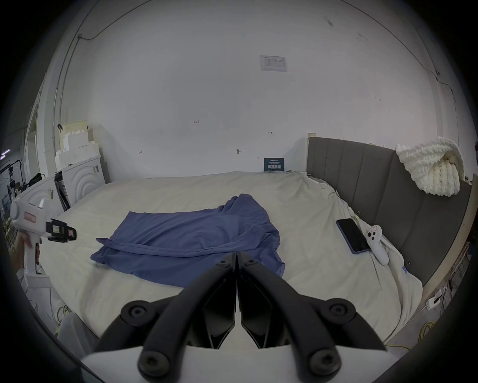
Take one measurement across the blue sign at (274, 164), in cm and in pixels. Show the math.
Physical size ≈ 17.7 cm
Edges: (264, 164), (284, 164)
Size in the image = 284 - 264 = 20 px
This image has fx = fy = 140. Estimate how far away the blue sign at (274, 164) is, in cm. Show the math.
Depth = focal length · physical size / size in the image = 140 · 17.7 / 20 = 123.9 cm
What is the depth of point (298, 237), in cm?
41.5
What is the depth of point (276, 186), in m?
0.799
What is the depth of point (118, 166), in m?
1.228
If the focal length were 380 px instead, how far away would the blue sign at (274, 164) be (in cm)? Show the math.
Depth = focal length · physical size / size in the image = 380 · 17.7 / 20 = 336.3 cm
